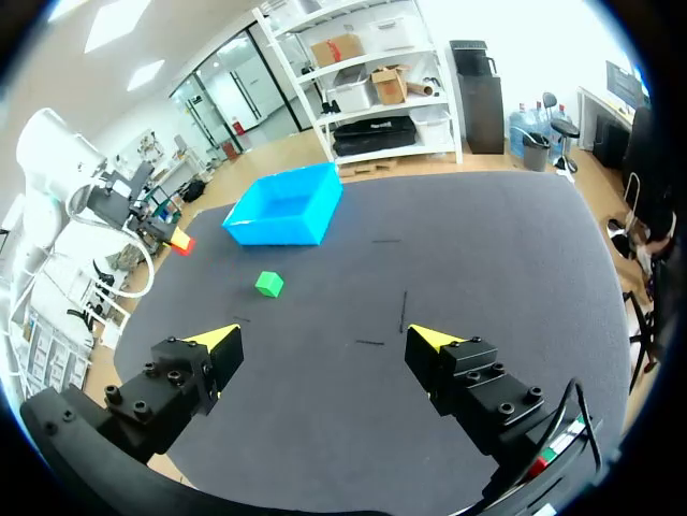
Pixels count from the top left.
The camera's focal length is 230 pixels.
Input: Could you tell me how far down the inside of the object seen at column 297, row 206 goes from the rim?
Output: roughly 71 millimeters
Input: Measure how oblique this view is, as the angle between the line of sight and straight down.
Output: roughly 43°
